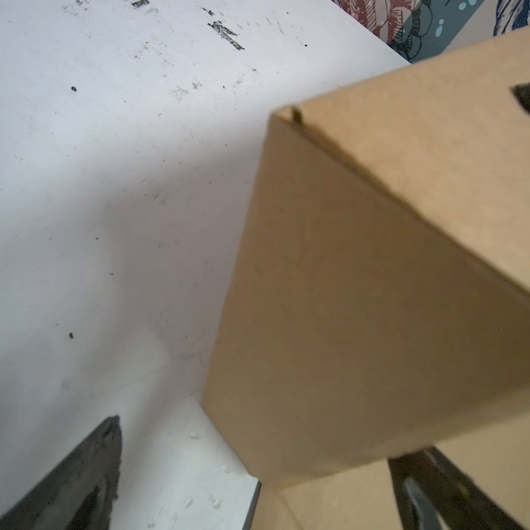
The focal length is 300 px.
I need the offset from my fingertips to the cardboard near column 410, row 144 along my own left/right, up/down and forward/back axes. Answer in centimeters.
Right: 3.0 cm, up: 8.1 cm, back: 0.4 cm

